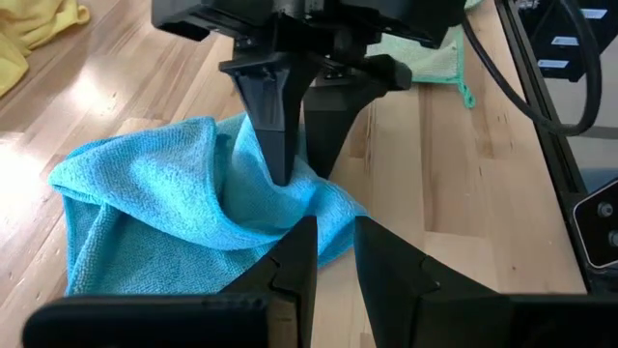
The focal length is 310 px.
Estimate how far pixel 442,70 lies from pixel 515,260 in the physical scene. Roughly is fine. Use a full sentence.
Measured in 3D, the distance from pixel 515,260 to pixel 442,70 is 18 centimeters.
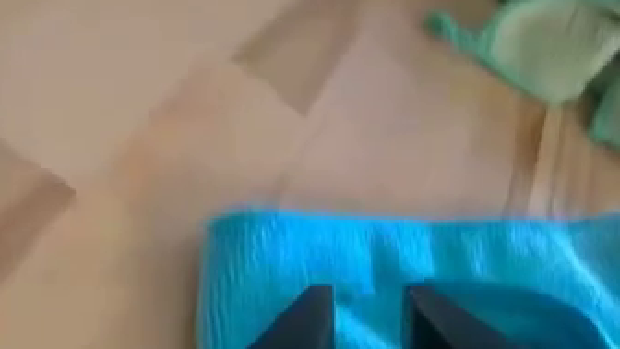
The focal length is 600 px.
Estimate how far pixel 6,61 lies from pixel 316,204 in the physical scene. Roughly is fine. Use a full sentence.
Measured in 3D, the distance from pixel 316,204 to pixel 6,61 is 9 centimeters.
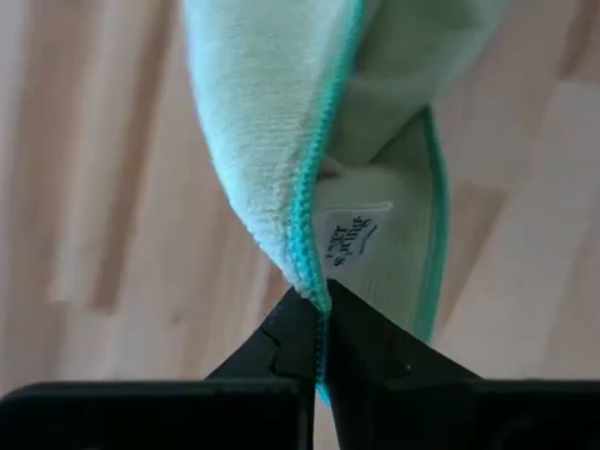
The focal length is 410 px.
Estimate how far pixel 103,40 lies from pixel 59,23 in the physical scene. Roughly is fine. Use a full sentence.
Measured in 3D, the distance from pixel 59,23 to pixel 103,40 is 3 centimeters.
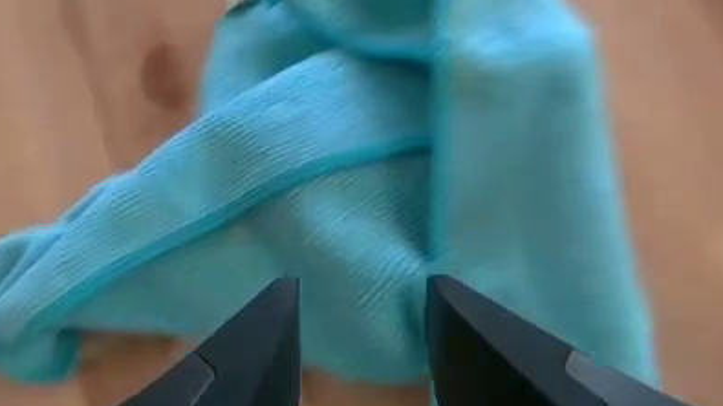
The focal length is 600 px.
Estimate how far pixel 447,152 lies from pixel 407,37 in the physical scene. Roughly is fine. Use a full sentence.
Measured in 3D, the distance from pixel 407,37 to pixel 447,152 is 4 centimeters.
